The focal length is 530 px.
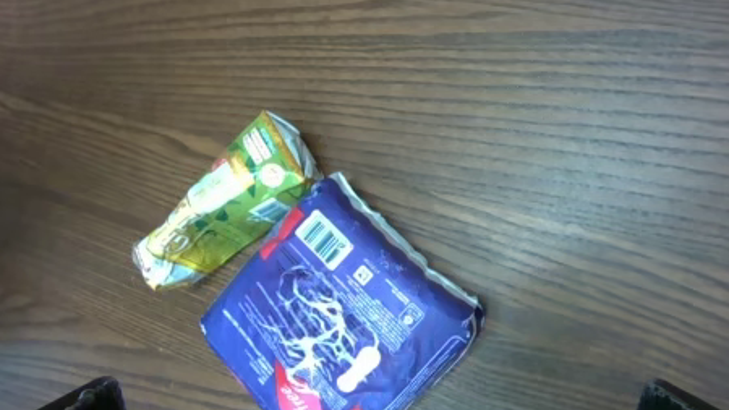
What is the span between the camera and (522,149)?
319 millimetres

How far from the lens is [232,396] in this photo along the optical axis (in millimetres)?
373

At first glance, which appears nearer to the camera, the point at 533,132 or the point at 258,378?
the point at 258,378

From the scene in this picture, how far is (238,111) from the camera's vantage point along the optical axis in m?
0.39

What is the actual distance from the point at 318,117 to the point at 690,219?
239 mm

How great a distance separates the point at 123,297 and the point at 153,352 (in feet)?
0.17

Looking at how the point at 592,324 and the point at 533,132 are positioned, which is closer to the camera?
the point at 592,324

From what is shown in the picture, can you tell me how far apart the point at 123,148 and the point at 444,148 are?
25.9 centimetres

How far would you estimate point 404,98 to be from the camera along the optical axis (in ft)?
1.14

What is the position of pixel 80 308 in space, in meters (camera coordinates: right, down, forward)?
(-0.230, 0.084, 0.427)

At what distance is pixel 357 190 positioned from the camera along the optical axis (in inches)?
13.90

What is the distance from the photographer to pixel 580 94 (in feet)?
1.02

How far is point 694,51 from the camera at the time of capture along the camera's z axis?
0.29 metres

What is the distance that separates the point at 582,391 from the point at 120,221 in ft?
1.16

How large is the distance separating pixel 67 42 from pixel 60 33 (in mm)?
13

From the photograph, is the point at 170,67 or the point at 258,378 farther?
the point at 170,67

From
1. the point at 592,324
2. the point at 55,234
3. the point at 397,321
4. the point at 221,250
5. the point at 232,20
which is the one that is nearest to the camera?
the point at 397,321

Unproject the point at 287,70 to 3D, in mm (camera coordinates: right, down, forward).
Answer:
(-55, -96, 379)

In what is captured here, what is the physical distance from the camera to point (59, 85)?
0.45m

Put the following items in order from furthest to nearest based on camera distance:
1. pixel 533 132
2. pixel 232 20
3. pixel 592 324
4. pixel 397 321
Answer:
1. pixel 232 20
2. pixel 533 132
3. pixel 592 324
4. pixel 397 321

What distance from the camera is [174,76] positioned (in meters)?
0.41

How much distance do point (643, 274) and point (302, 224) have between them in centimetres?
19.5

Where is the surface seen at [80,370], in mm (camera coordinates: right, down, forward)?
(-228, 133, 422)
